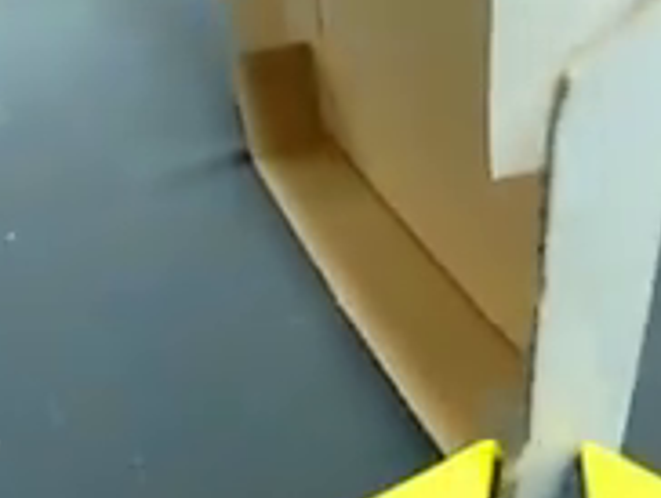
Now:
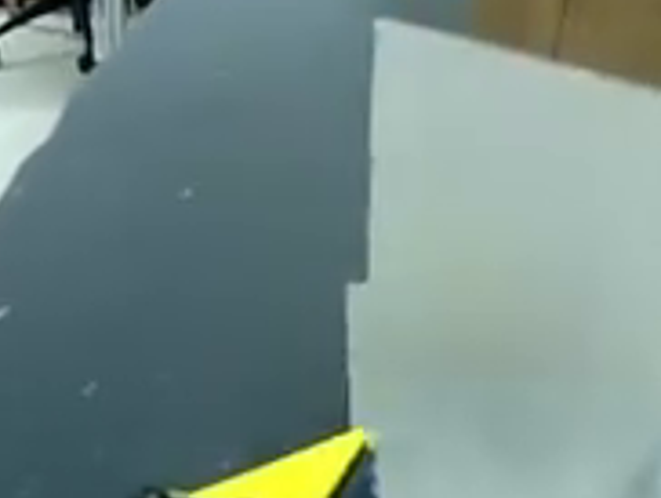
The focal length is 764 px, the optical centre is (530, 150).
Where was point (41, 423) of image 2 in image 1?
out of view
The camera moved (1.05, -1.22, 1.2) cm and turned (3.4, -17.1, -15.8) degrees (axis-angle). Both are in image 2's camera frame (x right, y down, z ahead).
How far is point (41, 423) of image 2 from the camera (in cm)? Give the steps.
Match in image 1: out of view, so can't triangulate
Depth by eye ≈ 17.1 cm
